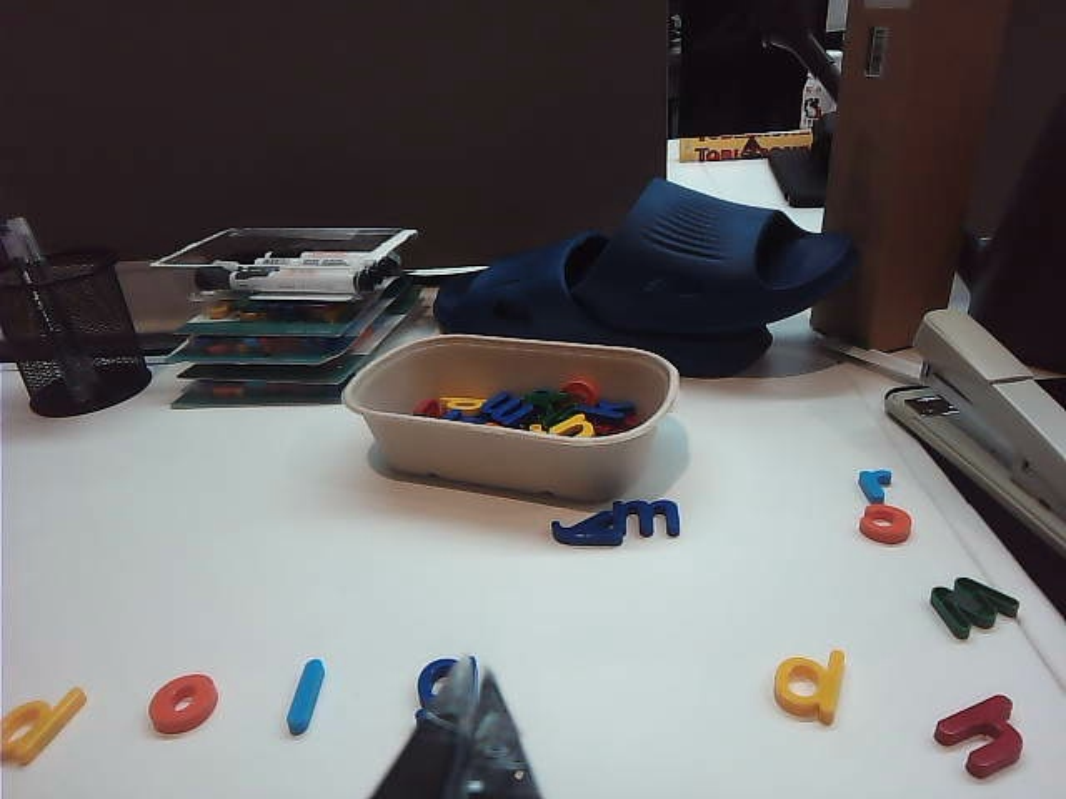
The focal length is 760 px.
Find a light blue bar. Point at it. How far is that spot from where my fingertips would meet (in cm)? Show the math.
Where the fingertips would meet: at (471, 691), depth ~ 9.6 cm
Light blue bar: at (305, 696), depth ~ 29.6 cm
Forward = object depth - fingertip depth = 29.6 - 9.6 = 20.0 cm
Right of the fingertips ~ -8.3 cm
Down from the fingertips ~ 7.9 cm
Straight-line distance = sqrt(forward**2 + right**2 + down**2) = sqrt(20.0**2 + (-8.3)**2 + 7.9**2) = 23.0 cm
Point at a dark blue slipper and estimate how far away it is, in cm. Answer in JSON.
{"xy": [667, 275], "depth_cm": 50.3}
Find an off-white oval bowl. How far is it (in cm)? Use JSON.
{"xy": [507, 430], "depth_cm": 38.4}
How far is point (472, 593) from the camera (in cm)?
35.0
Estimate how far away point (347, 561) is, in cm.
37.6
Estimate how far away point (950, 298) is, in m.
0.58
